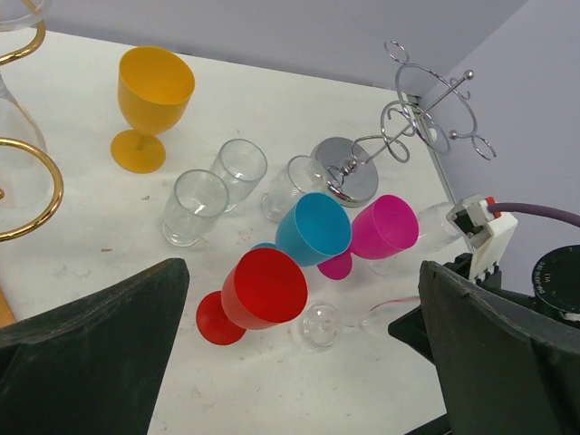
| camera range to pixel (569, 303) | 230mm |
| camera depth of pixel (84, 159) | 555mm |
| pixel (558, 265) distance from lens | 248mm |
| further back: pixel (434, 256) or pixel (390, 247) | pixel (434, 256) |
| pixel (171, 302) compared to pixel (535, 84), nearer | pixel (171, 302) |
